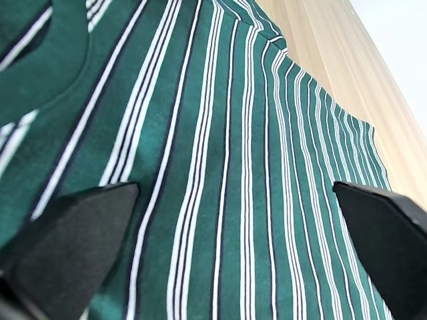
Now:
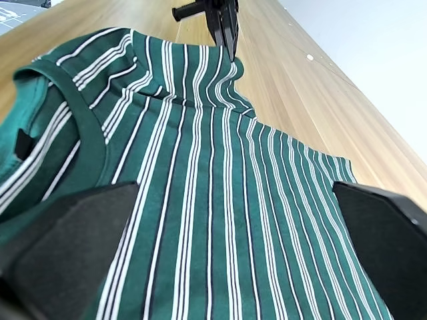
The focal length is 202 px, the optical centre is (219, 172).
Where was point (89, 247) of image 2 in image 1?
on the gripper
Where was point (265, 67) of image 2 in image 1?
out of view
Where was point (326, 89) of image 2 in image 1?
[345, 37]
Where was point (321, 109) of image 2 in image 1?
[336, 57]
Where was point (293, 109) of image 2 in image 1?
[306, 47]
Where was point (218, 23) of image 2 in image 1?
out of view
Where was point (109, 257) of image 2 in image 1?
on the gripper
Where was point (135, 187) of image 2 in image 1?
on the gripper
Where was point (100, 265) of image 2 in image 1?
on the gripper
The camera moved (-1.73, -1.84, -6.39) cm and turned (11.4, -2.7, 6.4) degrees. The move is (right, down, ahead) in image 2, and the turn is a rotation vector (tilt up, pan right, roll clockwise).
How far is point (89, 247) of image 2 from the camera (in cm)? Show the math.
Match in image 1: it moves with the camera, so can't triangulate
Depth ≈ 6.0 cm
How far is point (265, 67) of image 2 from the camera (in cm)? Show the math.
Match in image 1: out of view, so can't triangulate
Depth ≈ 48.9 cm
